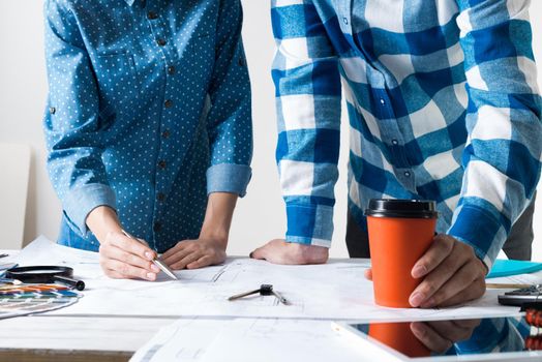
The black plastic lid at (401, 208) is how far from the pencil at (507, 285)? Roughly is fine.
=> 31 centimeters.
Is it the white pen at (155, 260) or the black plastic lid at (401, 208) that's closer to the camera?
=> The black plastic lid.
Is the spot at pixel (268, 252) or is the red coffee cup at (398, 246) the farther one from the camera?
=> The spot at pixel (268, 252).
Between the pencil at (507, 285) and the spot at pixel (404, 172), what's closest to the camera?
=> The pencil at (507, 285).
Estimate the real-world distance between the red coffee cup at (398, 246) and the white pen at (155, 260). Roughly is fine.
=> 41 centimeters.
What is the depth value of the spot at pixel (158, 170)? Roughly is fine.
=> 197 centimeters.
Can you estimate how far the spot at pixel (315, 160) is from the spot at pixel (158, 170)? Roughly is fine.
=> 31 centimeters.
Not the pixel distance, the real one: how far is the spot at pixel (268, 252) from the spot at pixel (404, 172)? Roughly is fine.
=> 31 centimeters.
